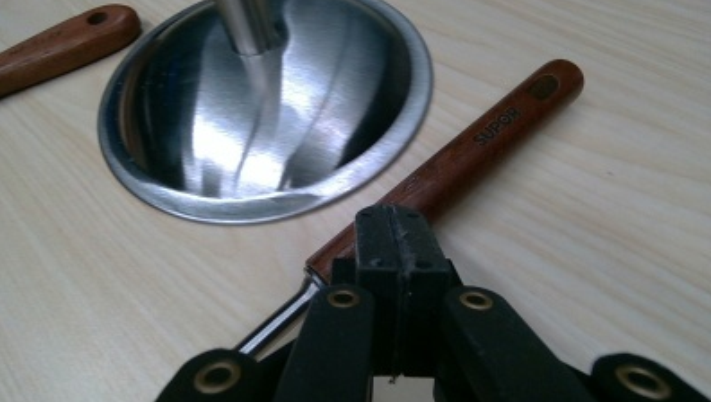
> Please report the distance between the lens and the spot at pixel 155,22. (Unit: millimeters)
205 millimeters.
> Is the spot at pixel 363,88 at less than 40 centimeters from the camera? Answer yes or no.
Yes.
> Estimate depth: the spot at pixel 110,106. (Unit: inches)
6.6 inches.
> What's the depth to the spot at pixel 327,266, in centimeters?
10.0 centimeters.
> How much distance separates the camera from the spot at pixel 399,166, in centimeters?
14.8 centimeters.
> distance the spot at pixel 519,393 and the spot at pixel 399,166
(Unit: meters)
0.106 meters.
